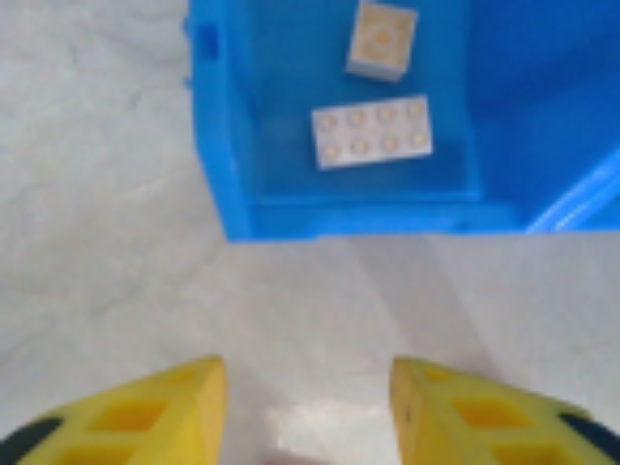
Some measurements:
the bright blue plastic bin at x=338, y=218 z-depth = 176 mm.
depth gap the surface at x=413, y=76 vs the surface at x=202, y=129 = 108 mm.
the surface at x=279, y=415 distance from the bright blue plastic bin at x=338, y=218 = 141 mm.
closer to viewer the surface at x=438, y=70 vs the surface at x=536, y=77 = The surface at x=536, y=77.
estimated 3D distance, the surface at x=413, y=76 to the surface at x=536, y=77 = 72 mm.
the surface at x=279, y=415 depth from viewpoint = 239 mm.
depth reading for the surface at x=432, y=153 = 228 mm.
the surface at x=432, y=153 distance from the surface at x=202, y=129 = 157 mm.
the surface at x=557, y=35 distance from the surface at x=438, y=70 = 74 mm.
